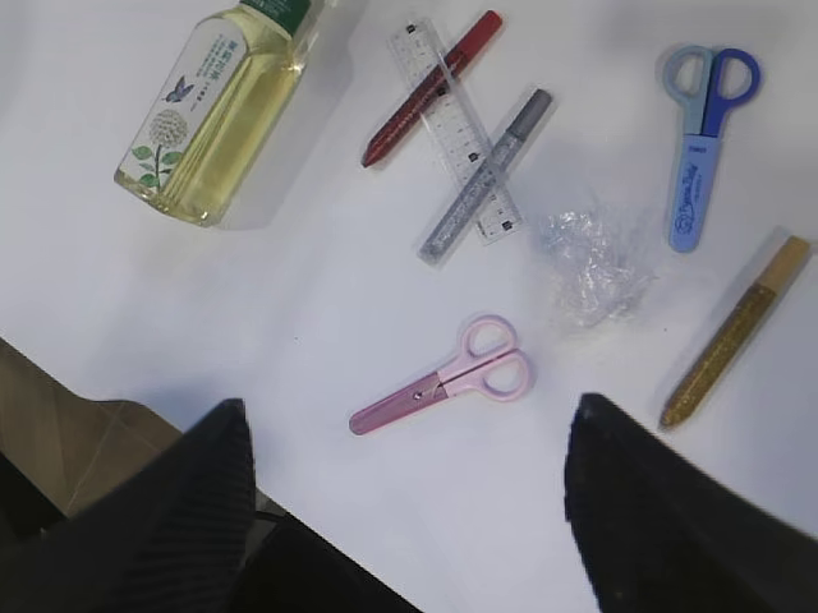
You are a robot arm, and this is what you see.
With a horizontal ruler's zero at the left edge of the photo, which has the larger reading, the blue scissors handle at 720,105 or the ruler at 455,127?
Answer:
the blue scissors handle
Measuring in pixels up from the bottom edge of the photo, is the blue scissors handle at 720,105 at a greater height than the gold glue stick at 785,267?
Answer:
yes
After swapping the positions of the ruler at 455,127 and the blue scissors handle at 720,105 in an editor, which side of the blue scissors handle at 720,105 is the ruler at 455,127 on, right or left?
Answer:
right
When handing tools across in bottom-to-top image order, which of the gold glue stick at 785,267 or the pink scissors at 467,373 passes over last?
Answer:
the gold glue stick
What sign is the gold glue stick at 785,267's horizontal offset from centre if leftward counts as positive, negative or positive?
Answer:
negative
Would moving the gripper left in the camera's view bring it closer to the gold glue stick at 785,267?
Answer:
no
